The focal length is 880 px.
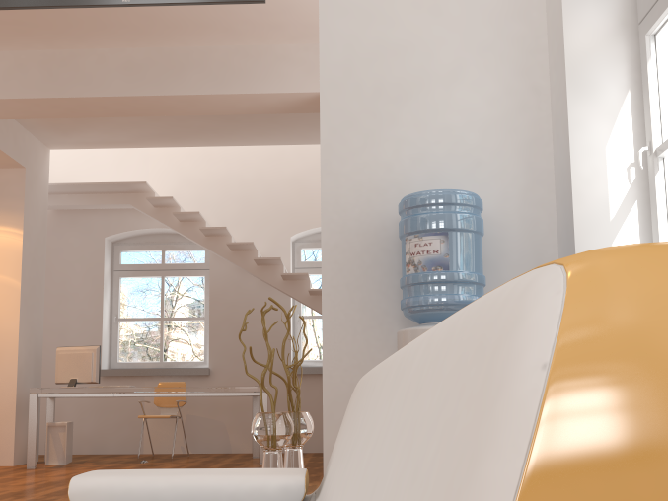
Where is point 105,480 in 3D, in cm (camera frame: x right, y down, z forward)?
(-51, 51, 193)

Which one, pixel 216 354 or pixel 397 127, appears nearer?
pixel 397 127

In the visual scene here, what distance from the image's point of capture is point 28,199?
8971mm

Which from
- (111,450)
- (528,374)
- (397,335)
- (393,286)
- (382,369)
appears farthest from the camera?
(111,450)

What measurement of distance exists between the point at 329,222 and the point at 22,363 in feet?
18.4

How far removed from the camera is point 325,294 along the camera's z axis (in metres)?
4.14

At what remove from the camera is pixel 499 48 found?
434cm

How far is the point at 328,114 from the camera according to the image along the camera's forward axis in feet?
14.1

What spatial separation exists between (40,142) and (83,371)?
2.58 metres

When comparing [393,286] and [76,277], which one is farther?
[76,277]

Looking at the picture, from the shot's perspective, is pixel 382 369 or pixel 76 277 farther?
pixel 76 277

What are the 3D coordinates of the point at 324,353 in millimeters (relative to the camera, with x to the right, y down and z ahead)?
(-47, 484, 4092)

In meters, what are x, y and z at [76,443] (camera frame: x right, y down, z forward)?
(-3.07, 2.30, 10.33)

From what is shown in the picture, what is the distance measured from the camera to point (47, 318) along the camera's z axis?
1059 cm

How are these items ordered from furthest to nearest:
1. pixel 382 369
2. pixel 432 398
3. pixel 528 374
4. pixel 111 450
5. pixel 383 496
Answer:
1. pixel 111 450
2. pixel 382 369
3. pixel 383 496
4. pixel 432 398
5. pixel 528 374

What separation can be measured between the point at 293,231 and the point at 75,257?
8.88 ft

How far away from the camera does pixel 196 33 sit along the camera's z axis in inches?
264

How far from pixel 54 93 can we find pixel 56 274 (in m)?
4.24

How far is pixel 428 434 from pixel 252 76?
6.64 metres

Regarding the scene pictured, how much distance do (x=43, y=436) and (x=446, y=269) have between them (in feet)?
26.3

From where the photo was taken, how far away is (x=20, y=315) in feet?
28.5

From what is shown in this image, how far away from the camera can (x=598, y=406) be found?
11.9 inches

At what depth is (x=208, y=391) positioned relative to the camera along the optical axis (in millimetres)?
8383
